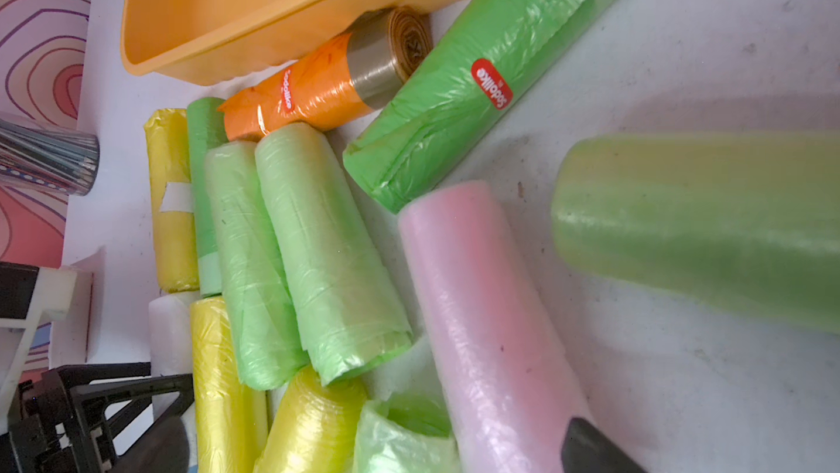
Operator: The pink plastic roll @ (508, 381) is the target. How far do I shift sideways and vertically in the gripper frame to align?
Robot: 1.9 inches to the right, 1.0 inches down
